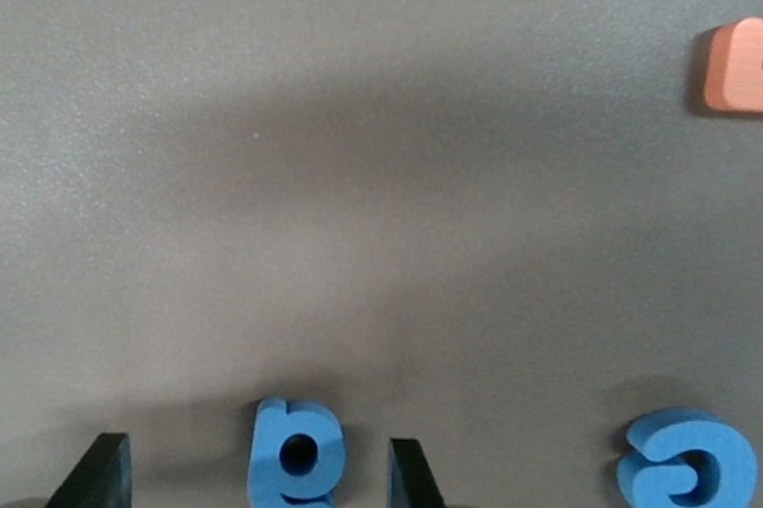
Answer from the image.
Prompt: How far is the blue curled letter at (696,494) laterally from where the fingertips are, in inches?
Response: right: 5

